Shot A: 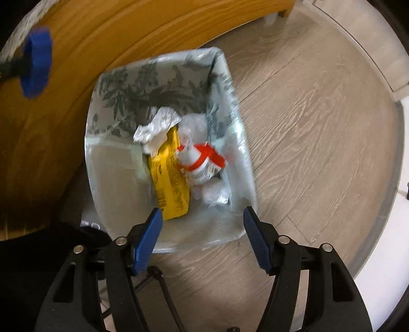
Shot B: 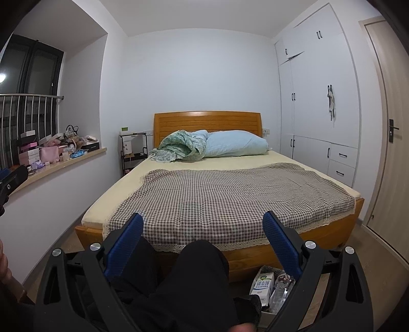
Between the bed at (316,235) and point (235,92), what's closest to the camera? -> The bed at (316,235)
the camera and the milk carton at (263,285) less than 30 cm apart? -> No
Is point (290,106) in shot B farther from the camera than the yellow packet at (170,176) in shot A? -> Yes
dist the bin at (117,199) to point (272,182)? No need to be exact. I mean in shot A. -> Roughly 33 cm
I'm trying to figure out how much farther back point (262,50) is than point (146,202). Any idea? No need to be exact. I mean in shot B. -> Roughly 139 cm
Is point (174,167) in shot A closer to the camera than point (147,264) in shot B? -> Yes
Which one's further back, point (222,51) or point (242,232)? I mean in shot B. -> Point (222,51)
